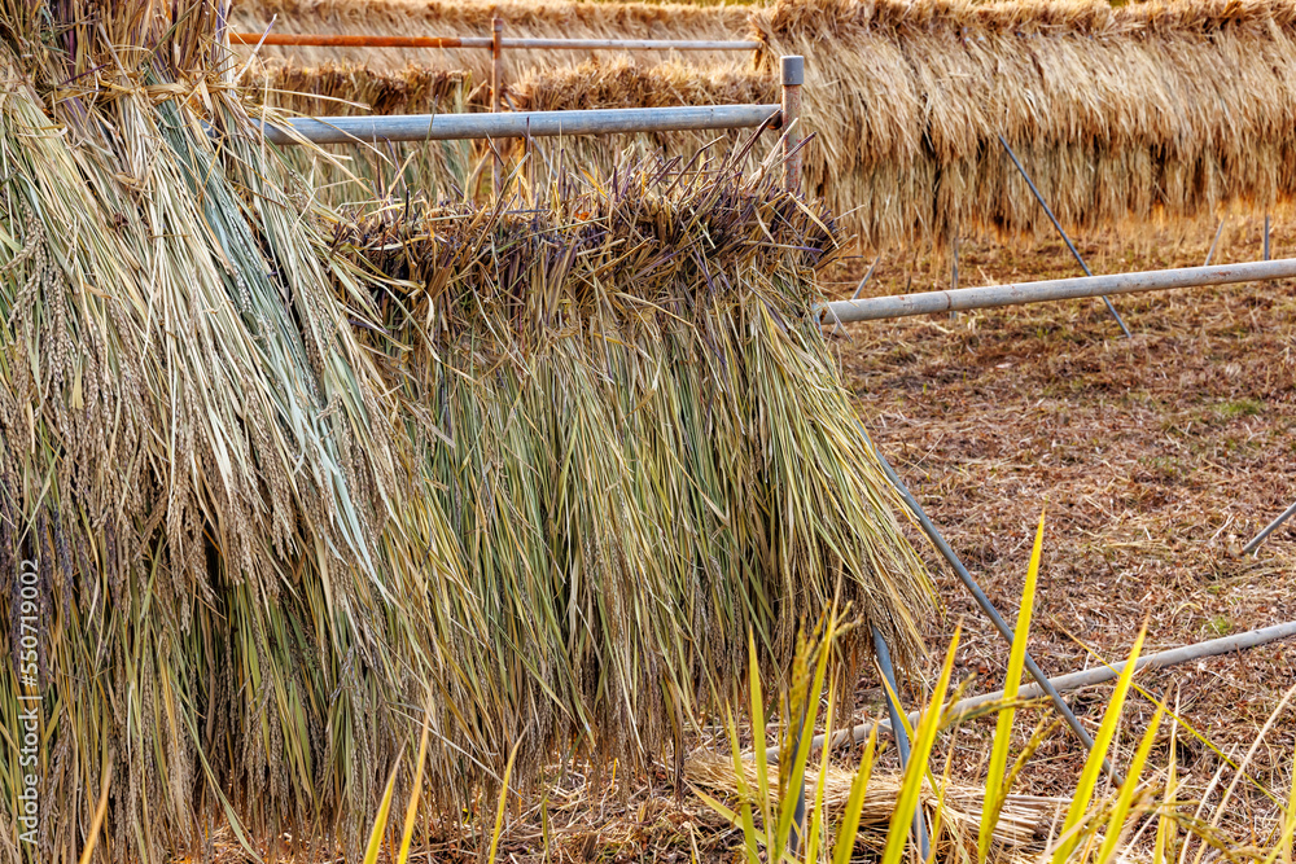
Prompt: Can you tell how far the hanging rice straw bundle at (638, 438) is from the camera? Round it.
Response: 2.2 m.

